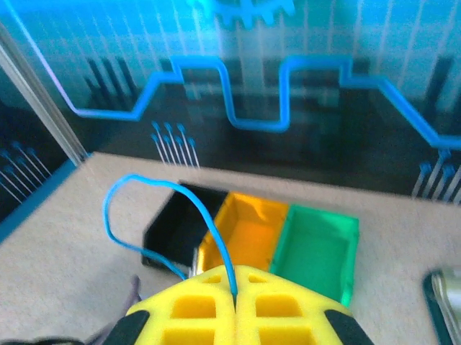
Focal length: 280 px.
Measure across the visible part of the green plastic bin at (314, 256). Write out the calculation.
True size ≈ 11.9 cm
Edge pixels: (279, 238), (353, 263)
Size in pixels = √((353 - 279)² + (263 - 238)²) = 78 px
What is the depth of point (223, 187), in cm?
68.8
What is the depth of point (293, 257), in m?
0.53
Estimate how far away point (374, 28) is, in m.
0.41
